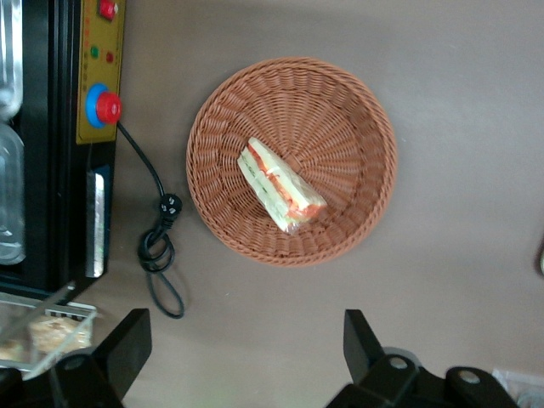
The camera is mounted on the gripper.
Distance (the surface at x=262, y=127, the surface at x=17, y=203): 0.343 m
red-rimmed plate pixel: not in this picture
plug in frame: YES
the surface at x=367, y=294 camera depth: 0.563 m
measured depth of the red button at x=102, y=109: 0.426 m
